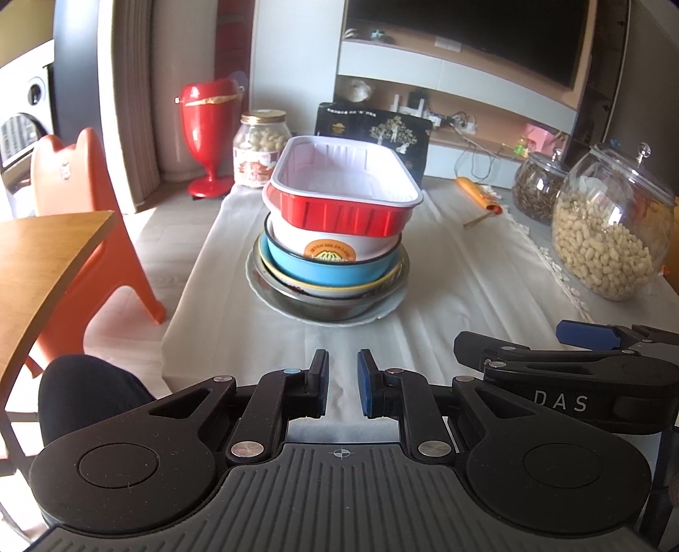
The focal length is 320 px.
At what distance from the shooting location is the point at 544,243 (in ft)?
1.874

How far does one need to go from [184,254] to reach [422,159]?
0.869m

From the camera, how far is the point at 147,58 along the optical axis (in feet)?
3.452

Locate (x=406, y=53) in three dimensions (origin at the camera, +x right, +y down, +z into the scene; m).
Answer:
(0.364, -1.228, 1.383)

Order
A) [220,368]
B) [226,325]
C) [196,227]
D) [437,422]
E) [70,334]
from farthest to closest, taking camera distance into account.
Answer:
[196,227] → [70,334] → [226,325] → [220,368] → [437,422]

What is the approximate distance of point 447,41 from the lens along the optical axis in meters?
1.448

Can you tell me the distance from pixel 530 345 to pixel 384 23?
5.944 feet

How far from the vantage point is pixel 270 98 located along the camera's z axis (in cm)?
148.2

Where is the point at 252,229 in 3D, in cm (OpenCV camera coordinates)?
(-13.5, -7.7, 47.7)

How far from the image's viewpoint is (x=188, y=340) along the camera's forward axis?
1.007 feet

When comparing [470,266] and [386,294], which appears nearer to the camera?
[386,294]

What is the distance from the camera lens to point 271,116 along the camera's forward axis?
525 mm

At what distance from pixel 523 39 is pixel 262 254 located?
225.2 cm

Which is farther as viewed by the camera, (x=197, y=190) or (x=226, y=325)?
(x=197, y=190)

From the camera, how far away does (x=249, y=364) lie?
0.298 meters

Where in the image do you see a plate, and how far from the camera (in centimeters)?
(382, 312), 31.5 centimeters

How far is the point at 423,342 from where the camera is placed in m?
0.345

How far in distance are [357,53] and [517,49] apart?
1.106m
